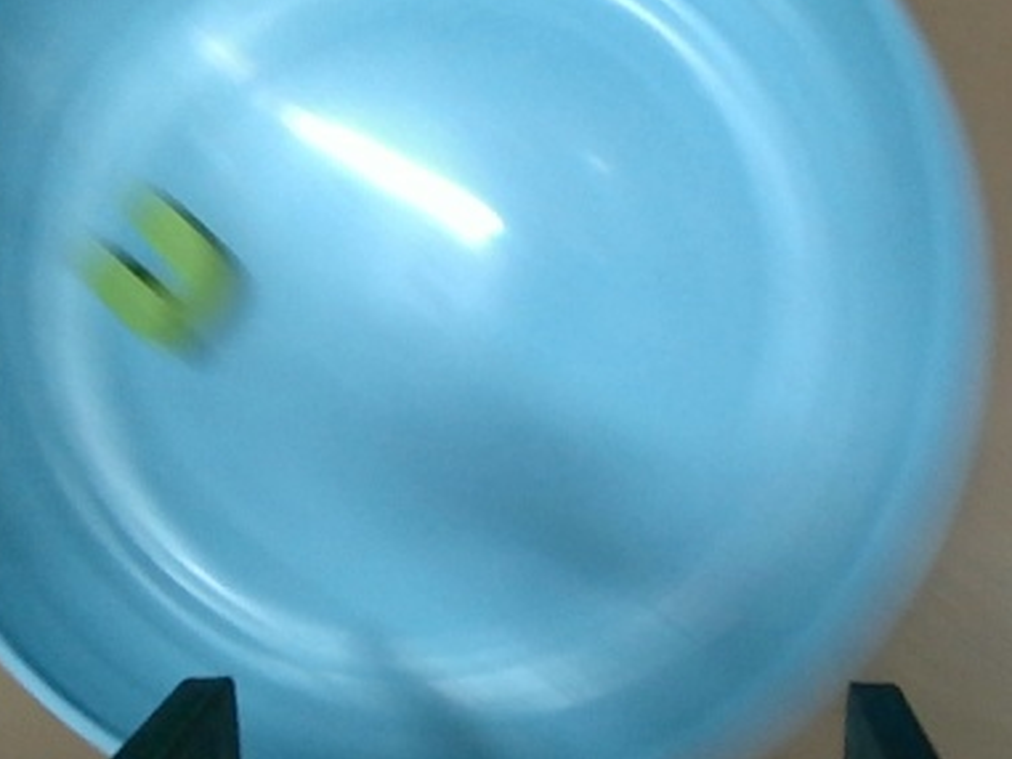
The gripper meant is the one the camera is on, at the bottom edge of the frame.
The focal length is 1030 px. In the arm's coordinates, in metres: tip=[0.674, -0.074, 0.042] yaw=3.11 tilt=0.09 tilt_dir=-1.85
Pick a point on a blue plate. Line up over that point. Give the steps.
Blue plate: pixel (418, 285)
Where the gripper would land: (549, 672)
Gap right in the image ~ -0.023 m
Gap up in the image ~ 0.075 m
Image right, in the arm's axes = (cos(yaw), sin(yaw)) = (cos(3.11), sin(3.11)) = (-1.000, 0.032)
Image up, in the arm's axes = (-sin(yaw), cos(yaw)) = (-0.032, -1.000)
Move = gap right * image right + gap up * image up = -0.023 * (-1.000, 0.032) + 0.075 * (-0.032, -1.000) = (0.021, -0.076) m
New position = tip + move = (0.674, -0.074) + (0.021, -0.076) = (0.695, -0.150) m
Distance to move = sqrt(0.021**2 + (-0.076)**2) = 0.079 m
Lined up before the move (within 0.02 m)? 0.079 >= 0.02, so no
